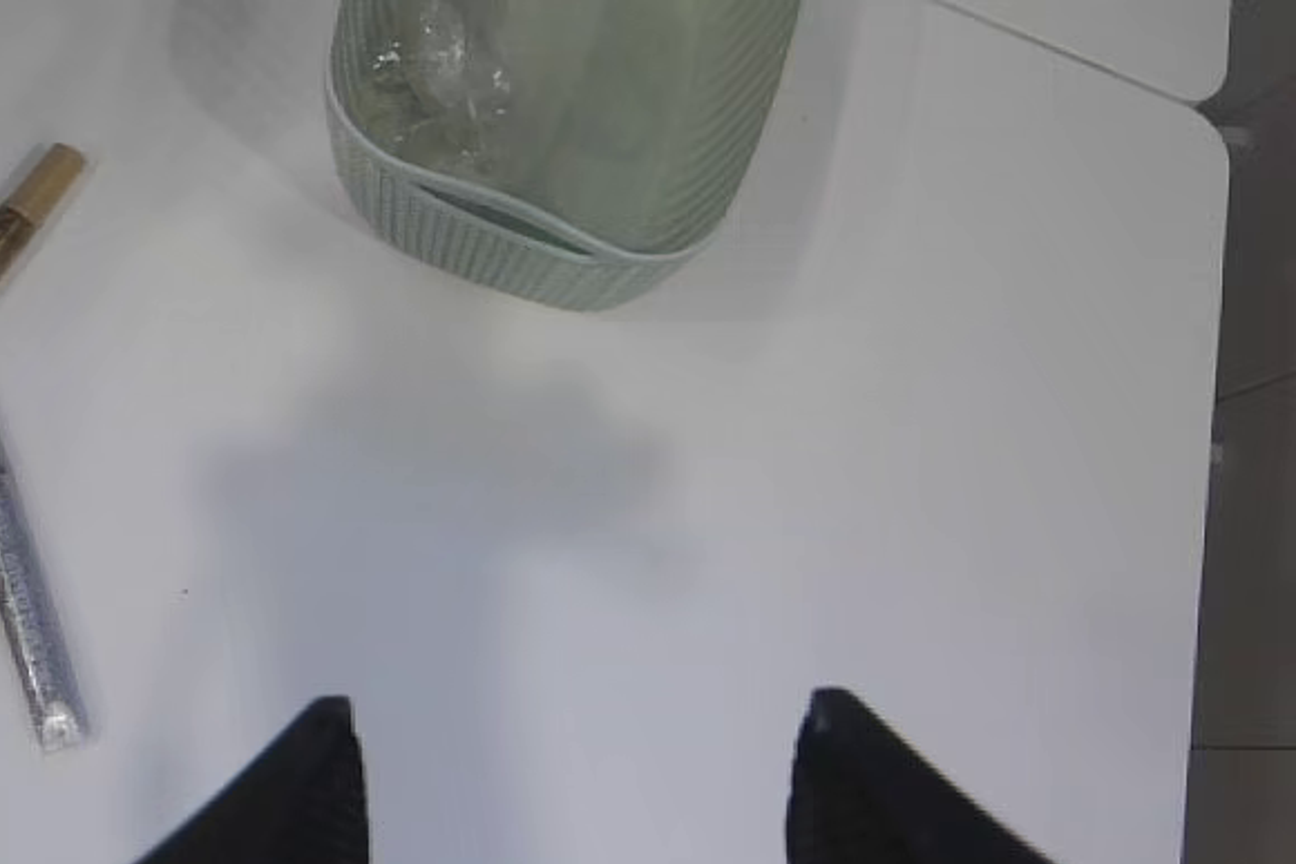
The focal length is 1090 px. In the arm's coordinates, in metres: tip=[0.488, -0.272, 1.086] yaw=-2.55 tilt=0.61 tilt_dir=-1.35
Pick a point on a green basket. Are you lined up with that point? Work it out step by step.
Green basket: pixel (561, 135)
Going straight down, the gripper lands at: (362, 667)
Error right in the image ~ 0.080 m
Error up in the image ~ 0.222 m
Image right, in the arm's axes = (cos(yaw), sin(yaw)) = (cos(-2.55), sin(-2.55)) = (-0.830, -0.558)
Image up, in the arm's axes = (-sin(yaw), cos(yaw)) = (0.558, -0.830)
Move = error right * image right + error up * image up = 0.080 * (-0.830, -0.558) + 0.222 * (0.558, -0.830) = (0.057, -0.229) m
New position = tip + move = (0.488, -0.272) + (0.057, -0.229) = (0.545, -0.501) m
Distance to move = sqrt(0.057**2 + (-0.229)**2) = 0.236 m
Lined up (within 0.02 m)? 0.236 >= 0.02, so no
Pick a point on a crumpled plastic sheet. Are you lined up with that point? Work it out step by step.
Crumpled plastic sheet: pixel (427, 68)
Going straight down, the gripper lands at: (362, 667)
Error right in the image ~ 0.019 m
Error up in the image ~ 0.229 m
Image right, in the arm's axes = (cos(yaw), sin(yaw)) = (cos(-2.55), sin(-2.55)) = (-0.830, -0.558)
Image up, in the arm's axes = (-sin(yaw), cos(yaw)) = (0.558, -0.830)
Move = error right * image right + error up * image up = 0.019 * (-0.830, -0.558) + 0.229 * (0.558, -0.830) = (0.112, -0.201) m
New position = tip + move = (0.488, -0.272) + (0.112, -0.201) = (0.600, -0.473) m
Distance to move = sqrt(0.112**2 + (-0.201)**2) = 0.230 m
Lined up (within 0.02 m)? 0.230 >= 0.02, so no
